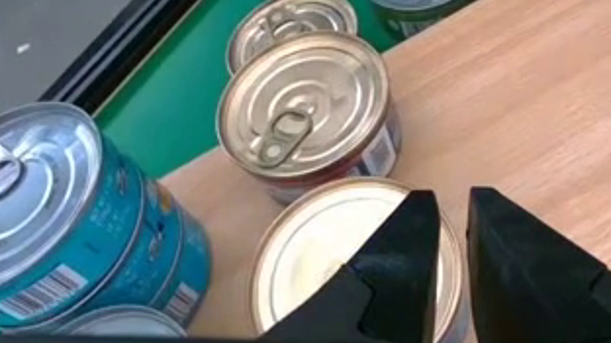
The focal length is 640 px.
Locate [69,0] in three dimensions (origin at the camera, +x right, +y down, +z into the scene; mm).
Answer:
(-706, -519, 1974)

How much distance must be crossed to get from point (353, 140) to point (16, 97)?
5.742 ft

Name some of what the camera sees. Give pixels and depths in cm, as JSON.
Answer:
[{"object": "cream-gold tin", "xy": [310, 238], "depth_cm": 26.1}]

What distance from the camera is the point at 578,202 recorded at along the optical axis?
27.2 centimetres

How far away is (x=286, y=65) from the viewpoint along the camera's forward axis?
0.310 meters

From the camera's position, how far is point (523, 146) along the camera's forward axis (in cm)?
29.7

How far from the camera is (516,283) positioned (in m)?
0.072

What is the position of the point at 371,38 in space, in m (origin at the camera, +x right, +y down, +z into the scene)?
(0.046, -0.092, 0.428)

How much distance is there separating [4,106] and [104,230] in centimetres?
173.5

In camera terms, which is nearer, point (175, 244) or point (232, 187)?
point (175, 244)

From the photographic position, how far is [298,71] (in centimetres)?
30.6

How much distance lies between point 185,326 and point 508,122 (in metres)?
0.181

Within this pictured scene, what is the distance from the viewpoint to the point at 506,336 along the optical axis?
0.073 metres

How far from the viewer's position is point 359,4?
0.450m

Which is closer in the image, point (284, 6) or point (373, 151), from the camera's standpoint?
point (373, 151)

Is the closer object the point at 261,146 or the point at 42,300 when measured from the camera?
the point at 42,300

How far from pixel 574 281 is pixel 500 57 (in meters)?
0.277

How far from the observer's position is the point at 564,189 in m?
0.278
